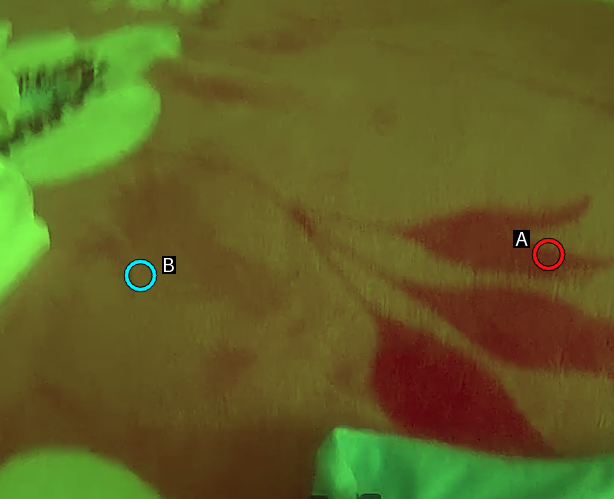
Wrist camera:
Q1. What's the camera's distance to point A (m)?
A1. 0.222

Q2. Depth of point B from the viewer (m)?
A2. 0.242

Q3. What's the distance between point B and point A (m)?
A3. 0.154

